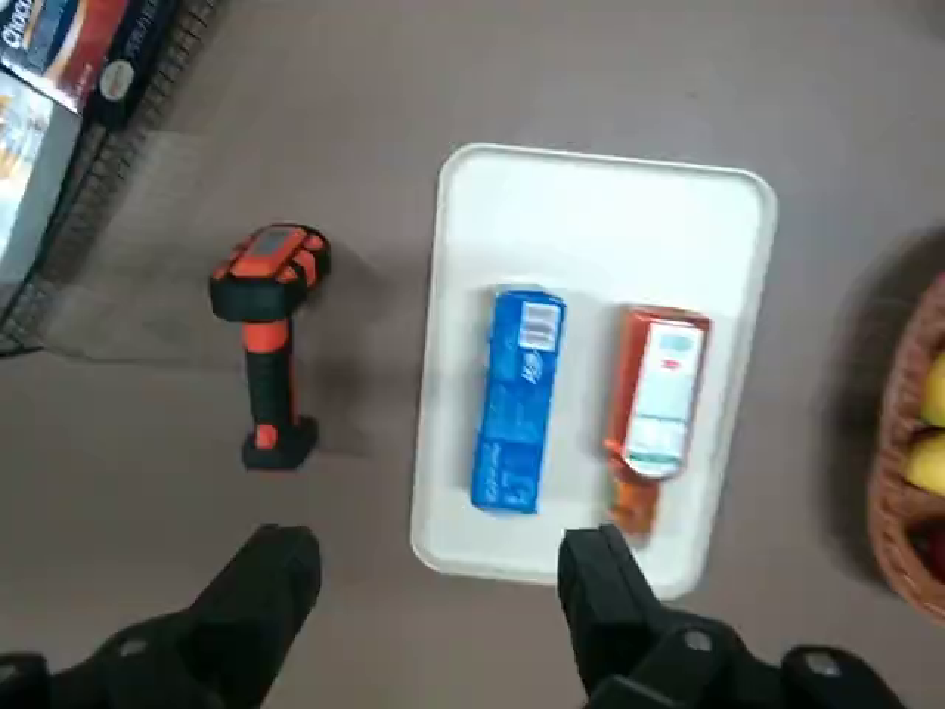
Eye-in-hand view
> Do you know how wide the blue rectangular Oreo pack is in centimeters?
5.1 centimeters
> What's the camera depth reading for the flat white rectangular tray in centimeters?
45.7 centimeters
> Give the true size of the blue rectangular Oreo pack along its longest axis. [centimeters]
17.8 centimeters
> How far apart, point to point, are the black-and-red pistol-shaped barcode scanner at (x=273, y=340) and the blue rectangular Oreo pack at (x=517, y=401) in centimeters?
18.8 centimeters
> How far does the blue rectangular Oreo pack lie from the point of view of this shot in centimeters?
44.0 centimeters
